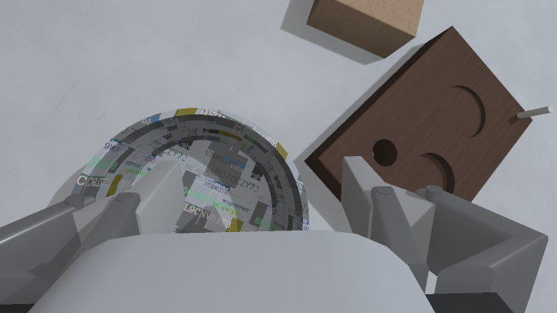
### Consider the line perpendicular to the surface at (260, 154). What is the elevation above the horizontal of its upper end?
approximately 9°

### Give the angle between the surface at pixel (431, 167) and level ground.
approximately 0°

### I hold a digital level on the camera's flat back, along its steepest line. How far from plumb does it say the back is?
approximately 77°

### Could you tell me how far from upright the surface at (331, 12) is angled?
approximately 0°

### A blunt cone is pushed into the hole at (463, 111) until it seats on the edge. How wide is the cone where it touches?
approximately 0.04 m

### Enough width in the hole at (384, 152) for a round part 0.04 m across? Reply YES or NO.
NO

